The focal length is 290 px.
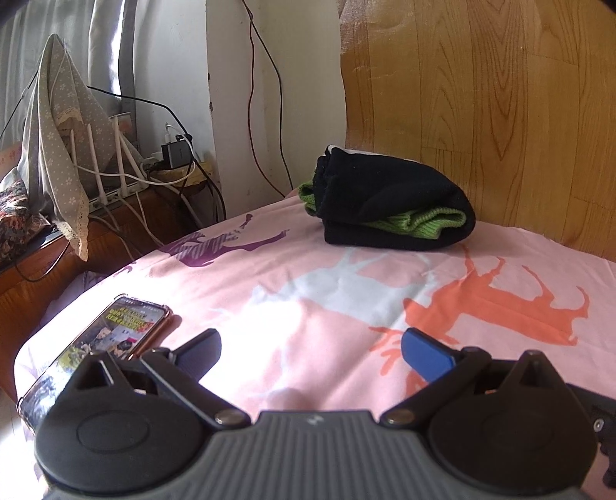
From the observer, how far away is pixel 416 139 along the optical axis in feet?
1.337

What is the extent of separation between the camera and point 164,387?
71 mm

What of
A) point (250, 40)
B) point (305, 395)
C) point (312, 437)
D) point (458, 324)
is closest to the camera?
point (312, 437)

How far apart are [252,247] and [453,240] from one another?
0.207 metres

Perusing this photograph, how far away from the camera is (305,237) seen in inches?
12.52

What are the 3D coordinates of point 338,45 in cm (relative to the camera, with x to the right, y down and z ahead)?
(4.3, -37.1, 38.5)

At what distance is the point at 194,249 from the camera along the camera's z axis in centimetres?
30.1

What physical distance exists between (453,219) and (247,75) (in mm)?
470

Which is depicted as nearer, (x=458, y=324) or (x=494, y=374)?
(x=494, y=374)

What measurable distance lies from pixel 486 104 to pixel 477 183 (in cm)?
12.3

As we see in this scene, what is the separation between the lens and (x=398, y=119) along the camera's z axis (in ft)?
1.342

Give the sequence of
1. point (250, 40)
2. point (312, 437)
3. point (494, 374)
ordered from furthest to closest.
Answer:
point (250, 40)
point (494, 374)
point (312, 437)

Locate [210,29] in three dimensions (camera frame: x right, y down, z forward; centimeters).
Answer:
(-18.3, -42.0, 36.2)

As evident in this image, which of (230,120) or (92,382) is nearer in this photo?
(92,382)

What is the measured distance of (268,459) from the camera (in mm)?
47

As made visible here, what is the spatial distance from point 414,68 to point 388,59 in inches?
1.81

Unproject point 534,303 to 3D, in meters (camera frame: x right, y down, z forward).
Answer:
(0.189, 0.034, 0.190)

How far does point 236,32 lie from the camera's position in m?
0.403

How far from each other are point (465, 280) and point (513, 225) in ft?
0.735

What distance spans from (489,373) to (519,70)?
418 mm

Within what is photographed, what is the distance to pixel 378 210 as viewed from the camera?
0.841 ft

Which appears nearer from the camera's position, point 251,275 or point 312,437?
point 312,437

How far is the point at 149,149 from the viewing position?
2.002 ft
